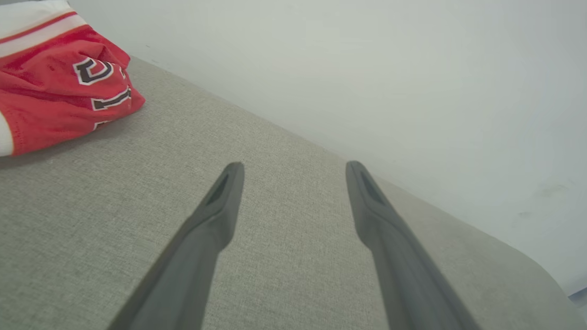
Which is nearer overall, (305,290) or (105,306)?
(105,306)

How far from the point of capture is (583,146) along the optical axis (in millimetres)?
575

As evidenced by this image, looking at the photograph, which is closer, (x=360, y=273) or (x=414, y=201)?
(x=360, y=273)

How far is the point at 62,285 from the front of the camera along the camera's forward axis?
0.566 ft

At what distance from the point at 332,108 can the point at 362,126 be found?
0.090m

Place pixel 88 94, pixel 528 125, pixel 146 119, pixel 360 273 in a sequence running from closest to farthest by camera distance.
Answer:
pixel 88 94 < pixel 360 273 < pixel 146 119 < pixel 528 125

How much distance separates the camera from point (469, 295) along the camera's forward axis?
33.7cm

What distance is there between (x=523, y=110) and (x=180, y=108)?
721 millimetres

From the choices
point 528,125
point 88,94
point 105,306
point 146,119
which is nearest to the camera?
point 105,306

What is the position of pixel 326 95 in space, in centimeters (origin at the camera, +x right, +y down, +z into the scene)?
(7.8, -16.8, 60.9)

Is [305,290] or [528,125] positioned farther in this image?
[528,125]

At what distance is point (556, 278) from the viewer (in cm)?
84.5

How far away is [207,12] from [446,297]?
649 mm

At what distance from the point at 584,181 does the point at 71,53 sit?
1.061 m

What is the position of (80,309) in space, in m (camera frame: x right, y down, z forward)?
(-0.137, 0.094, 0.169)

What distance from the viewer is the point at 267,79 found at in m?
0.610

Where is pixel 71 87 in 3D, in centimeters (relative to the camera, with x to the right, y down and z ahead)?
(-19.0, -6.7, 21.8)

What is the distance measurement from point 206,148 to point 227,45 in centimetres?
36.4

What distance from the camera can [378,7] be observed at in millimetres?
493

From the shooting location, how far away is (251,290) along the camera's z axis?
0.223m

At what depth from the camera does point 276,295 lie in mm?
229

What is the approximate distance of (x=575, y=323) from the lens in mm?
433

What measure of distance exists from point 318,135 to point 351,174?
0.579 m
